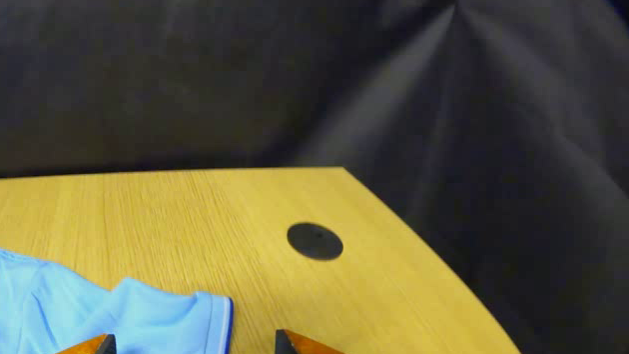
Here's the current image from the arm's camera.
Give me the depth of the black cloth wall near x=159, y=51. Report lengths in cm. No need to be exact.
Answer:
Approx. 25 centimetres
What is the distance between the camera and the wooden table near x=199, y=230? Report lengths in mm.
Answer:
Approx. 245 millimetres
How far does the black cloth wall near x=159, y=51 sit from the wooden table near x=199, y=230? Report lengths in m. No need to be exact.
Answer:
Approx. 0.19 metres
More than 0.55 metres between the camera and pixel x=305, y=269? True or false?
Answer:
False
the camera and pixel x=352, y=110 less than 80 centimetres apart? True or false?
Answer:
True
